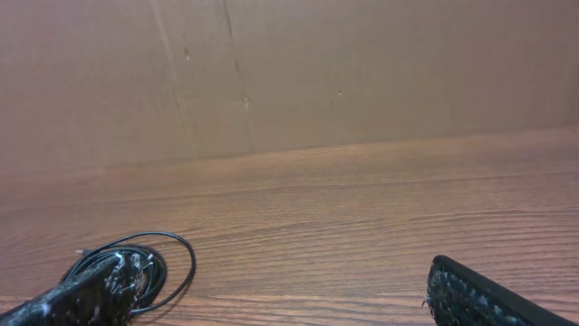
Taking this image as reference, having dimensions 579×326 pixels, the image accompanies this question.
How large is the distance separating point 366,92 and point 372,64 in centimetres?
5.3

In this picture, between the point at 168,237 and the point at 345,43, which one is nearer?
the point at 168,237

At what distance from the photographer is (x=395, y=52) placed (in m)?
0.54

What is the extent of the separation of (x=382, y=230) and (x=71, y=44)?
69.4cm

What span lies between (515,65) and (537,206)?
0.29 metres

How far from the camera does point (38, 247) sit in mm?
452

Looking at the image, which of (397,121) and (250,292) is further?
(397,121)

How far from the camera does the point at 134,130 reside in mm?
671

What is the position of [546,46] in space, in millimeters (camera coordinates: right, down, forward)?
(451, -199, 505)

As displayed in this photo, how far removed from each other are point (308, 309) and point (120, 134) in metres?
0.60

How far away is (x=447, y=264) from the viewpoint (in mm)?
86

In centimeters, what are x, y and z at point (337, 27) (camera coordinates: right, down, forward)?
(9.3, -24.4, 53.2)

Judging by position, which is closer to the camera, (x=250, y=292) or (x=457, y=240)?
(x=250, y=292)

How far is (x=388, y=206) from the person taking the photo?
0.41m

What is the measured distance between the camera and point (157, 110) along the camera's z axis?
2.108 feet

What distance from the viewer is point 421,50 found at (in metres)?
0.53

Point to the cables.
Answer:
(172, 263)

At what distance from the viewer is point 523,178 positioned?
16.62 inches
